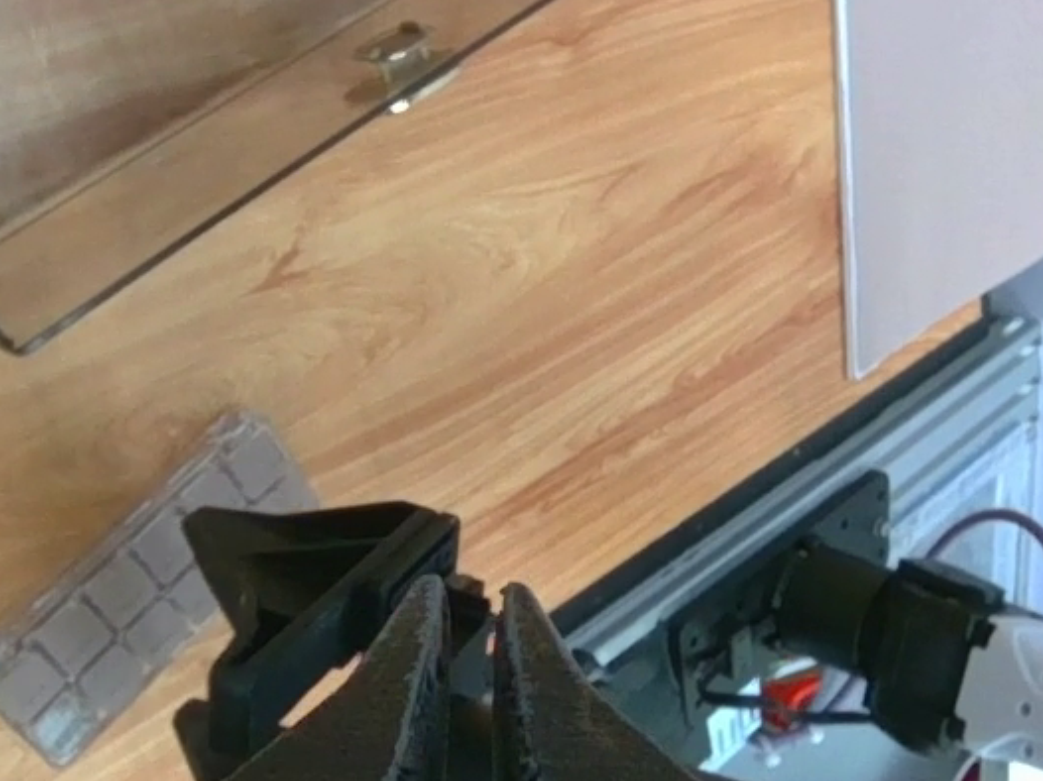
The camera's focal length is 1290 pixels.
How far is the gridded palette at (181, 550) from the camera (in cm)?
42.2
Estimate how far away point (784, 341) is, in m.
0.680
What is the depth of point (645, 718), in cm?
66.9
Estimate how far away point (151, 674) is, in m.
0.441
